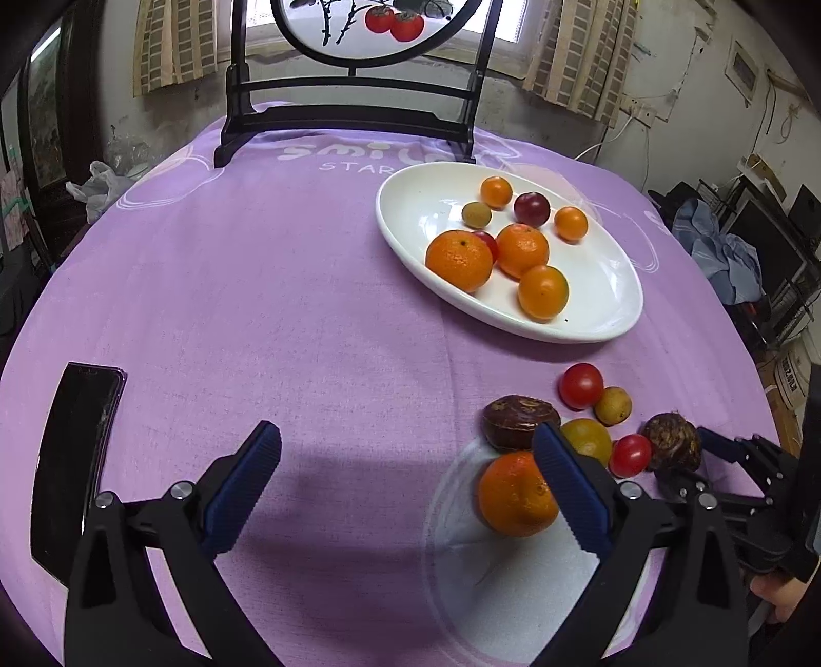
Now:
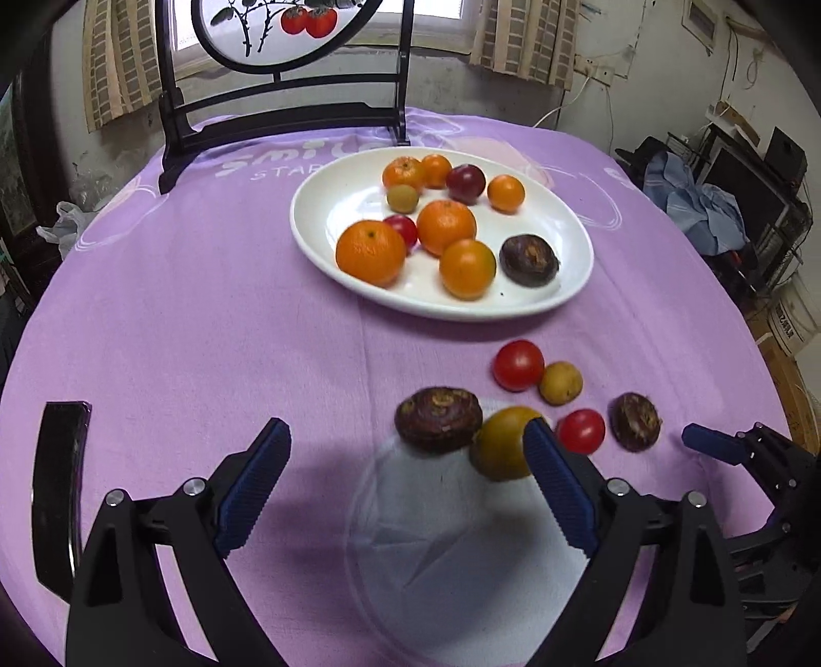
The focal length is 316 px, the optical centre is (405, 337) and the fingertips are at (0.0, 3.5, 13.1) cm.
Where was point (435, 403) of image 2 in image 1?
[524, 404]
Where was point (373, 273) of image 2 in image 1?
[463, 281]
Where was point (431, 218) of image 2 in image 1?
[512, 240]
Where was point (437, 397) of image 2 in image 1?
[524, 401]
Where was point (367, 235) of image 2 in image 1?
[459, 244]
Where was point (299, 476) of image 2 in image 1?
[379, 474]
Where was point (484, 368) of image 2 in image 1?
[551, 385]
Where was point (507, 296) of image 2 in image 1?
[571, 323]
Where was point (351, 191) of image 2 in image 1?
[424, 199]
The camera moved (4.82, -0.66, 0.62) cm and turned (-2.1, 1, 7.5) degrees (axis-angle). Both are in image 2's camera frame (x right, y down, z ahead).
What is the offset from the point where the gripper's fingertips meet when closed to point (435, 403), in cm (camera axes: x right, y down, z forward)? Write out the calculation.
In image 1: (524, 404)
Lens distortion: too large to triangulate
Depth ≈ 14.5 cm
Right of the camera = (x - centre x) × depth / focal length = (435 - 405) × 14.5 / 316 = 1.4 cm
Down from the camera = (y - centre y) × depth / focal length = (403 - 337) × 14.5 / 316 = 3.0 cm
From the fingertips = (right, down, depth) - fingertips = (1.4, 3.0, 14.5) - (0.0, 3.5, 13.1) = (1.4, -0.5, 1.4) cm
Between the fingers? maybe
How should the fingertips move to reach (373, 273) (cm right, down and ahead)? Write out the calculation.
In image 1: (463, 281)
Lens distortion: small
With the camera's turn undone = (463, 281) rotated by (2.1, -1, -7.5) degrees = (449, 262)
Shift in x = 449 - 373 = 76 px
Pixels from centre = 449 - 405 = 44 px
Depth = (focal length × move right - pixels from centre × move ahead) / shift = (316 × 4.82 - 44 × 0.62) / 76 = (1523.12 - 27.28) / 76 = 1495.84 / 76 = 19.7 cm
Right of the camera = (x - centre x) × depth / focal length = (373 - 405) × 19.7 / 316 = -2.0 cm
Down from the camera = (y - centre y) × depth / focal length = (273 - 337) × 19.7 / 316 = -4.0 cm
From the fingertips = (right, down, depth) - fingertips = (-2.0, -4.0, 19.7) - (0.0, 3.5, 13.1) = (-2.0, -7.5, 6.6) cm
Between the fingers? no
